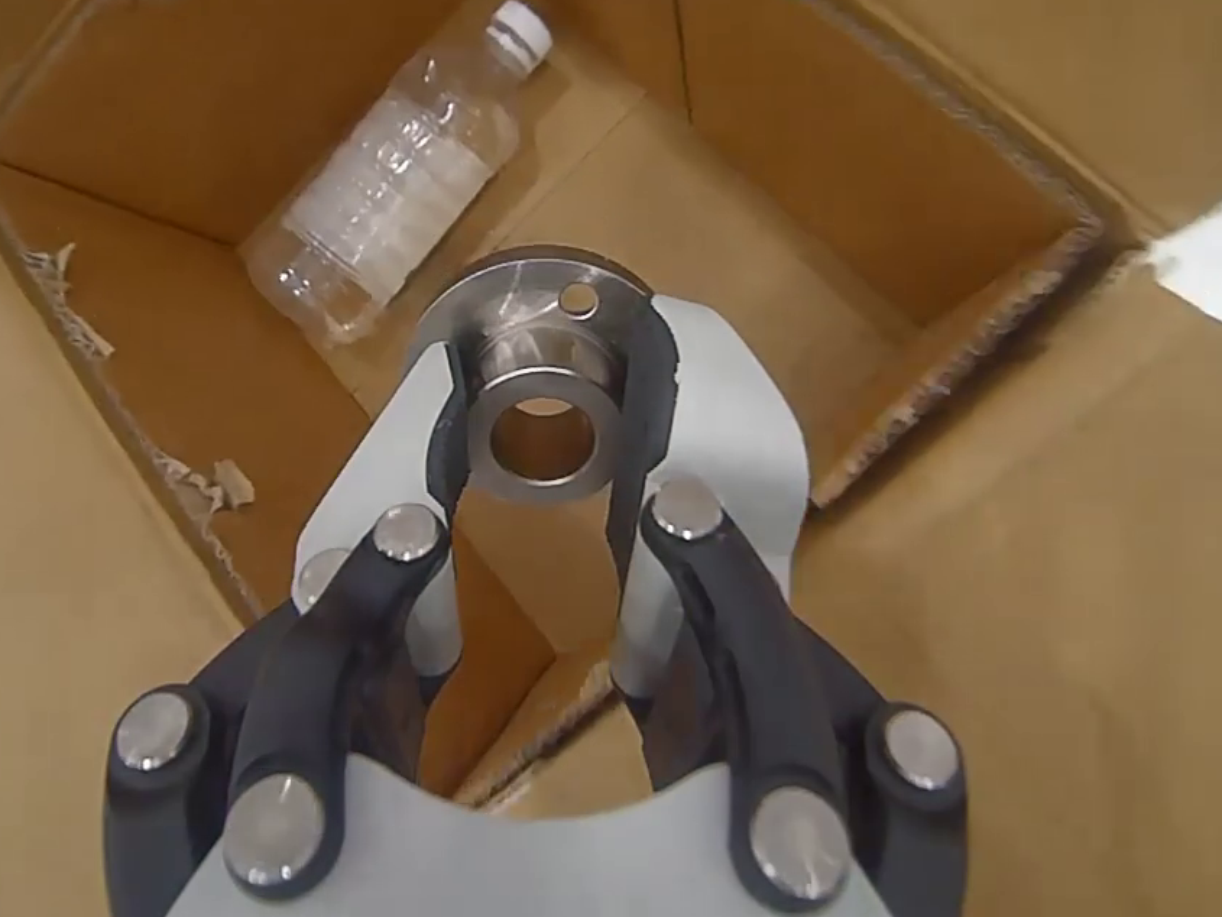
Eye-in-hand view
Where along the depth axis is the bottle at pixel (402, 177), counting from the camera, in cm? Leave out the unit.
32.2
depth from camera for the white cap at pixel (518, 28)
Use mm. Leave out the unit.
319
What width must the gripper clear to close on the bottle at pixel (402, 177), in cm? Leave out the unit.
6.2
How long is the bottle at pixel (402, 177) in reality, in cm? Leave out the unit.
18.4
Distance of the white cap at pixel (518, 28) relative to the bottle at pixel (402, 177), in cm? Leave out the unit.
8.8
